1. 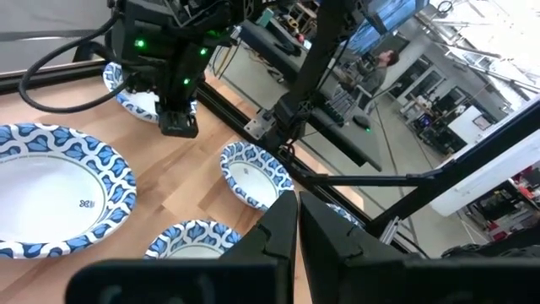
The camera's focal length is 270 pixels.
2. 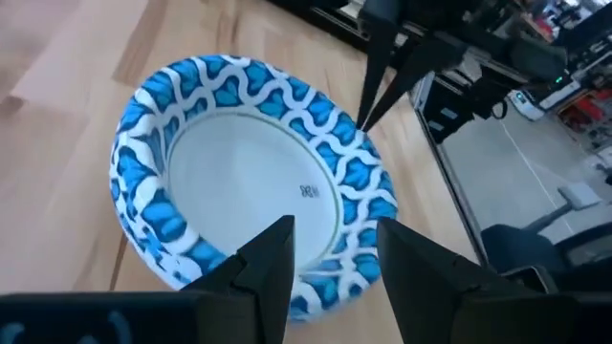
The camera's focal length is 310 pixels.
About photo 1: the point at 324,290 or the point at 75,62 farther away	The point at 75,62.
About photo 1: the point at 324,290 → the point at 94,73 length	789 mm.
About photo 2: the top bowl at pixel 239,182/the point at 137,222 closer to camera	The point at 137,222.
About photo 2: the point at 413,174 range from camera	401 mm.
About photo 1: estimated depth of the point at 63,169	447 mm.
